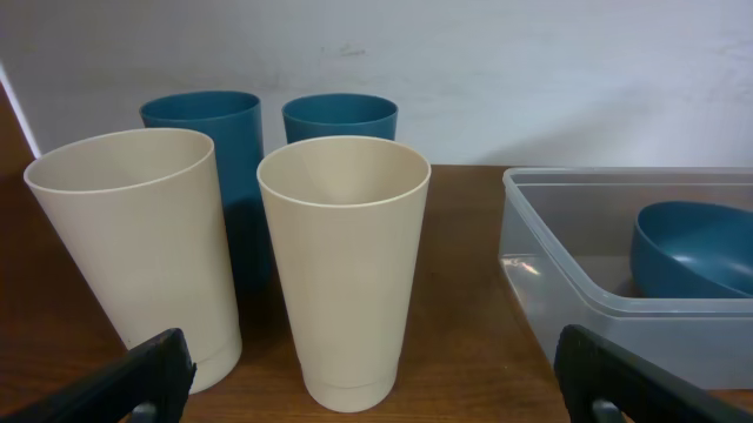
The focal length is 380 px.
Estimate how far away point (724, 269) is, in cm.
37.4
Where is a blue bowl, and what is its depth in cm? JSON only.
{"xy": [691, 250], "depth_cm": 38.7}
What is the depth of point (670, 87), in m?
0.57
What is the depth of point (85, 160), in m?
0.23
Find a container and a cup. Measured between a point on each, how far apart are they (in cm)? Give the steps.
Container: pixel (573, 207), depth ≈ 38.6 cm
Cup: pixel (344, 183), depth ≈ 25.2 cm
Gap in the image plane ≈ 22.1 cm
Depth gap = 38.6 − 25.2 = 13.4 cm
Total distance = √(gap in the image plane² + depth gap²) = √(22.1² + 13.4²) = 25.8 cm
